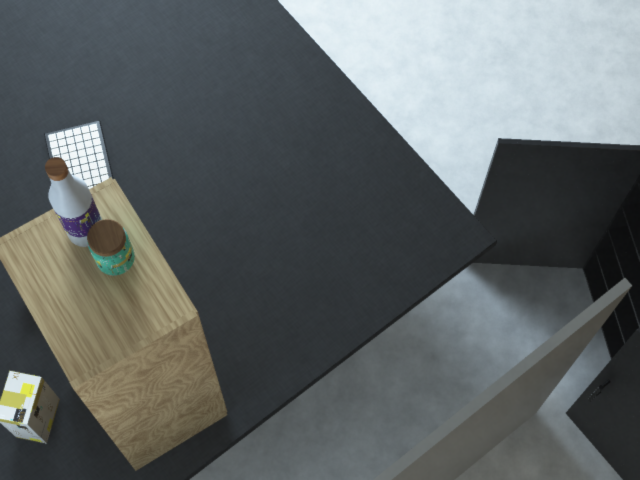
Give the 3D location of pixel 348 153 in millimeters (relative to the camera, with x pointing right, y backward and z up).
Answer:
(65, -2615, 197)

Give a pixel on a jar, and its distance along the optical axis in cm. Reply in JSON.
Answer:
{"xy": [110, 247], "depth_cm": 172.0}

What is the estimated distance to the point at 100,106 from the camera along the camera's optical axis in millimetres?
2658

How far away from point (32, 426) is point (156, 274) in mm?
613

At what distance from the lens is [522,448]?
3.04m

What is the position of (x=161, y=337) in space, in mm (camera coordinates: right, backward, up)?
(-245, -1768, -150)

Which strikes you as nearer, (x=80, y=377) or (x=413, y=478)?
(x=80, y=377)

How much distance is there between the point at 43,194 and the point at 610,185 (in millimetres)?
1319

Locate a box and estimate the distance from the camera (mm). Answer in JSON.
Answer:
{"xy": [28, 407], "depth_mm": 2212}

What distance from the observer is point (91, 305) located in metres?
1.78

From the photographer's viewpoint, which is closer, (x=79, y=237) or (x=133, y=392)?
(x=79, y=237)

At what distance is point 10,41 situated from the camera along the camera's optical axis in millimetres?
2723

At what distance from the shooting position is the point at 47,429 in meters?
2.35

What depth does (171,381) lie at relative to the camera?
6.499 feet

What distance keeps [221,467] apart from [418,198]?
951 millimetres

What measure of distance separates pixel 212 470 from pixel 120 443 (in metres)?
0.93

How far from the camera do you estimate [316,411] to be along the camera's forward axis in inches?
120.96

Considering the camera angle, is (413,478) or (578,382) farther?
(578,382)

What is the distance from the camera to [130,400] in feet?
6.36
